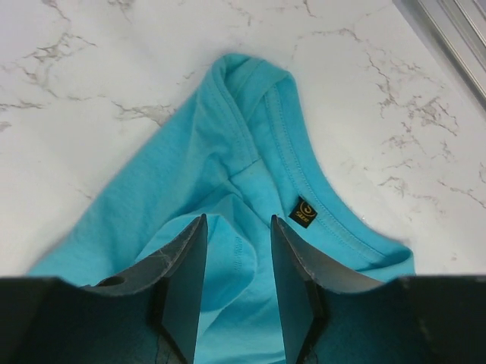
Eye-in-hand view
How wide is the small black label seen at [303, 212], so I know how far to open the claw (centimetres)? 1.6
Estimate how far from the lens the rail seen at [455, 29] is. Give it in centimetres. 19.8
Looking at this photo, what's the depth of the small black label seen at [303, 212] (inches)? 8.3
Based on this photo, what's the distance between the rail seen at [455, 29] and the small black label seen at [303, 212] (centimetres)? 16.0
